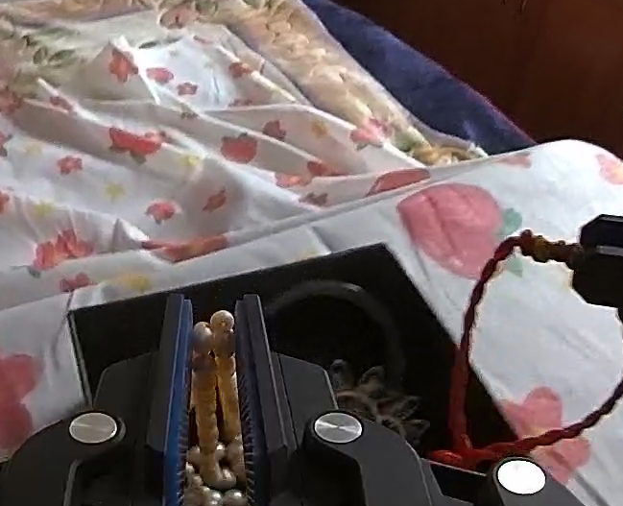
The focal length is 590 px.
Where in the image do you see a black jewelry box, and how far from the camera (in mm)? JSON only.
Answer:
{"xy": [312, 282], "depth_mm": 232}

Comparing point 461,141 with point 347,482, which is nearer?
point 347,482

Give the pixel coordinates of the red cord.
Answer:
(571, 426)

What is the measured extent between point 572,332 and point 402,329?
0.13 m

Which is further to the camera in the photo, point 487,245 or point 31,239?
point 31,239

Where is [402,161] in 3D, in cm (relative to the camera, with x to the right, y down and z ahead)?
(11.7, -11.3, 74.0)

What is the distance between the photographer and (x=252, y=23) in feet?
3.52

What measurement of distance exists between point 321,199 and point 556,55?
102.9cm

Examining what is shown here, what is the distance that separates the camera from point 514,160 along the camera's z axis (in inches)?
15.99

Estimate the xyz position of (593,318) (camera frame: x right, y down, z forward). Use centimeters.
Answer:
(16.3, 4.2, 31.2)

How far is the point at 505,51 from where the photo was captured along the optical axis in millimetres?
1457

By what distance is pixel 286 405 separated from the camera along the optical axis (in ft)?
0.30

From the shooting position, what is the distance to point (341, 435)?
0.08 meters

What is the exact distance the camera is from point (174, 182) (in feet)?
2.34

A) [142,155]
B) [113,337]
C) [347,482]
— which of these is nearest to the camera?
[347,482]

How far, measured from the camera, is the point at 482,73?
1.55 m

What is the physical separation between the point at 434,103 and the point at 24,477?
0.99 meters

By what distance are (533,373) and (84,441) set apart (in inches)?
9.88

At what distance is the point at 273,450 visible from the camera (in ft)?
0.27
